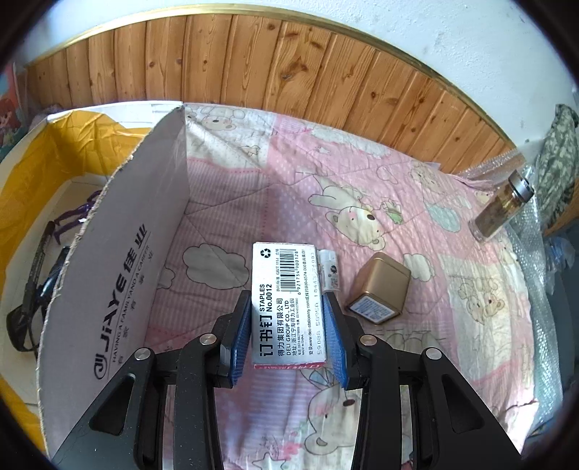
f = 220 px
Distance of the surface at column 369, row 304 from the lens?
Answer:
Approx. 19 cm.
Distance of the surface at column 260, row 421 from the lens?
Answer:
Approx. 13 cm.
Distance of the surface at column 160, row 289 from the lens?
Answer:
Approx. 18 cm.
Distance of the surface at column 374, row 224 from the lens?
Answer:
Approx. 29 cm.
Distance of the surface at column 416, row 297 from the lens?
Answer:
Approx. 24 cm.
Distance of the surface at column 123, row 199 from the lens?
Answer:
Approx. 10 cm.
